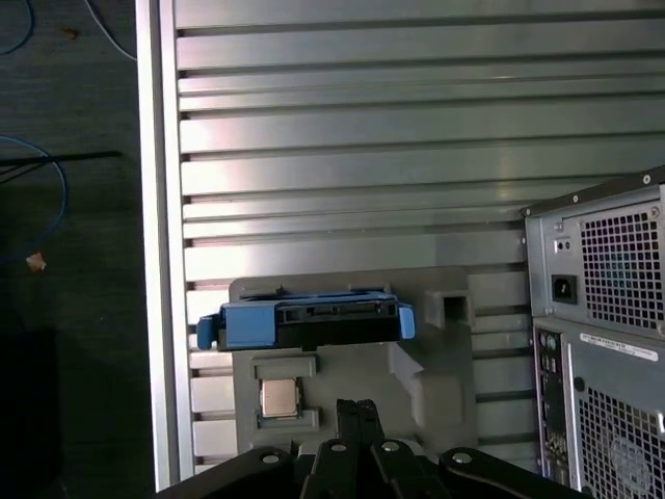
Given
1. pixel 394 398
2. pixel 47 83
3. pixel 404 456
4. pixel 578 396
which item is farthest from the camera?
pixel 47 83

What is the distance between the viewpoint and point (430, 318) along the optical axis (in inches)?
14.05

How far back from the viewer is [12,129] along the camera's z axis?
1198 millimetres

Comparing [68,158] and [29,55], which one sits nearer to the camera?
[68,158]

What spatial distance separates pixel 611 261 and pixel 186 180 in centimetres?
35.2

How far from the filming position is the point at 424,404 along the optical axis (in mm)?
232

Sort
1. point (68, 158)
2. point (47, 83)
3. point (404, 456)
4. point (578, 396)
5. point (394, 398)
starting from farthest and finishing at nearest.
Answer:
point (47, 83), point (68, 158), point (394, 398), point (578, 396), point (404, 456)

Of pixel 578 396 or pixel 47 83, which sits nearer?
pixel 578 396

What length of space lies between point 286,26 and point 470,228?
25.7 centimetres

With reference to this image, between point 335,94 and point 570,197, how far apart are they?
0.724 feet

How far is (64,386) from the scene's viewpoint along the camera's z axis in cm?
115.7

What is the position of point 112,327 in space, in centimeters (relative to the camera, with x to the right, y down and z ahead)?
(-62.9, 21.1, 116.5)

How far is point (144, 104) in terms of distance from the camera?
380mm

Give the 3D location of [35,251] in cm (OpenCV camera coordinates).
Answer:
(-86.0, -0.9, 117.7)

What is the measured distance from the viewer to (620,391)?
26.4cm

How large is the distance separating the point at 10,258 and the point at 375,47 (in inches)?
49.98

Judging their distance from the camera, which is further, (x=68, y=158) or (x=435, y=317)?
(x=68, y=158)

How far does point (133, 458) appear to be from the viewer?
115.0cm

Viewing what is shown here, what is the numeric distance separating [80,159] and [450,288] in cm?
114.6

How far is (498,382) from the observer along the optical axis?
378 millimetres

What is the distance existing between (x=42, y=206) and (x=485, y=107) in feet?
4.169

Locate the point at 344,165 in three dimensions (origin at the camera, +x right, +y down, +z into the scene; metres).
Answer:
(0.011, -0.082, 0.382)

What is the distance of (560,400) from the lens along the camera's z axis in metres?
0.331
